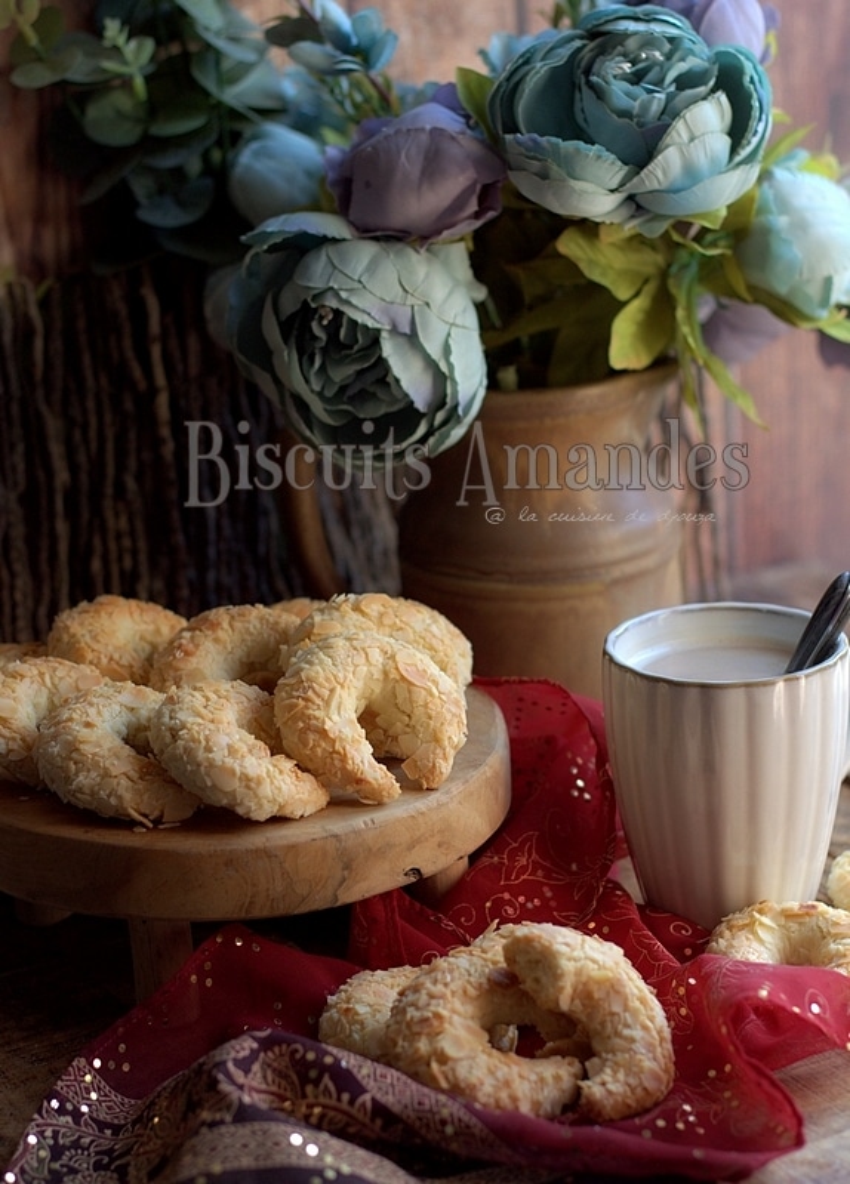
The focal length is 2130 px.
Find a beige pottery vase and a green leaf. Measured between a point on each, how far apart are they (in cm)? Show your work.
Beige pottery vase: at (550, 527), depth: about 97.3 cm
Green leaf: at (699, 347), depth: about 95.5 cm
Offset in the image plane: about 10.4 cm
Depth offset = 97.3 - 95.5 = 1.8 cm
Total distance = sqrt(offset in the image plane^2 + depth offset^2) = sqrt(10.4^2 + 1.8^2) = 10.6 cm
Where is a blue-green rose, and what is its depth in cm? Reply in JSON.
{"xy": [359, 338], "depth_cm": 90.2}
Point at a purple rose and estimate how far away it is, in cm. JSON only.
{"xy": [416, 176], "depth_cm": 89.2}
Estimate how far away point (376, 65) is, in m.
0.95
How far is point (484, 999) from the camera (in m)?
0.74
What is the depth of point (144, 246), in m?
1.04
